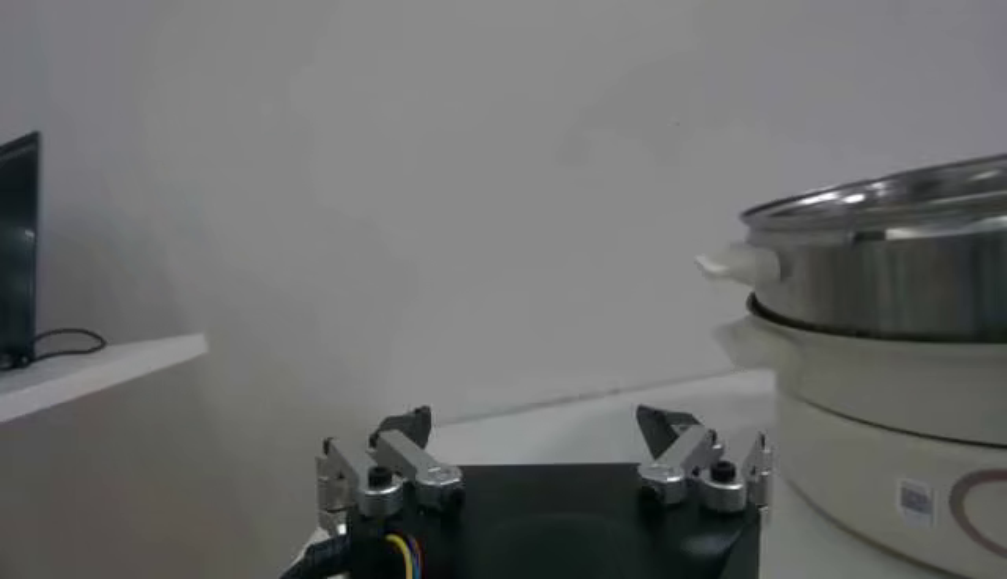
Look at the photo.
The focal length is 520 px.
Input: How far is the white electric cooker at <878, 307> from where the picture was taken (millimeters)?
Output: 271
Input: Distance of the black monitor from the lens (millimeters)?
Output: 582
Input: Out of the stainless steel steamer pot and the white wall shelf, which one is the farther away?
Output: white wall shelf
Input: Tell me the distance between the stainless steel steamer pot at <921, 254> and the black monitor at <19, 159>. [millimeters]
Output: 837
